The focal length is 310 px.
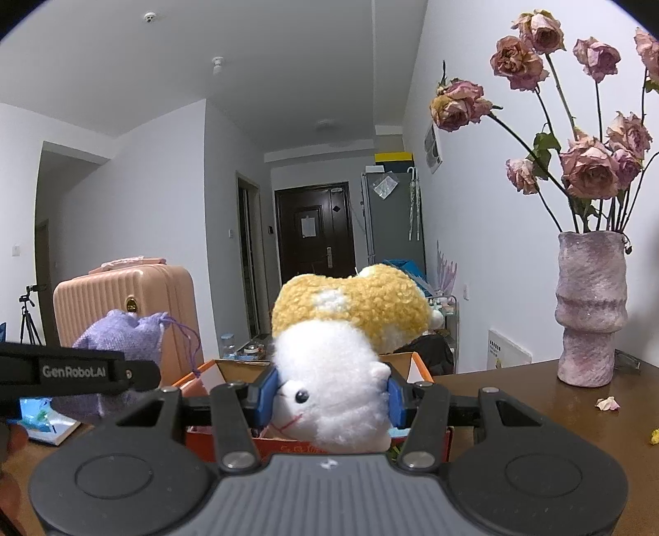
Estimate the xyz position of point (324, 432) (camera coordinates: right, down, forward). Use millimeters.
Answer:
(-2, 51, 108)

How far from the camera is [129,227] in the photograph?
266.6cm

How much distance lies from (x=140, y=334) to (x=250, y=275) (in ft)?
12.209

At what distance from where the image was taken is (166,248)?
8.707 feet

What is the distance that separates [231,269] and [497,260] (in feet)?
8.812

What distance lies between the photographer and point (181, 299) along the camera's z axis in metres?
0.498

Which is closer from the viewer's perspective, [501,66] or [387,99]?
[501,66]

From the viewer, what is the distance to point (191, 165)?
252.7cm

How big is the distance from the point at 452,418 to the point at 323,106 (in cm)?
369.4

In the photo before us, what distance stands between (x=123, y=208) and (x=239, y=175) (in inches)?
56.97

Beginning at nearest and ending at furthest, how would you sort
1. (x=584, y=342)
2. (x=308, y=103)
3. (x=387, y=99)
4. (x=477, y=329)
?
(x=584, y=342)
(x=477, y=329)
(x=387, y=99)
(x=308, y=103)

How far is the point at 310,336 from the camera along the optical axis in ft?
0.463

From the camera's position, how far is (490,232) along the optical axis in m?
1.246

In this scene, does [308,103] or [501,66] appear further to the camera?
[308,103]

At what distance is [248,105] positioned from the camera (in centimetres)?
277.3

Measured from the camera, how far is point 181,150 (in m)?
2.516

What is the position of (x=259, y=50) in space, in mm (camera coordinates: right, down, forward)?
(-573, -1998, 1829)

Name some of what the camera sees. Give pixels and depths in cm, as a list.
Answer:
- white-and-yellow fluffy plush toy (341, 351): 13.1 cm
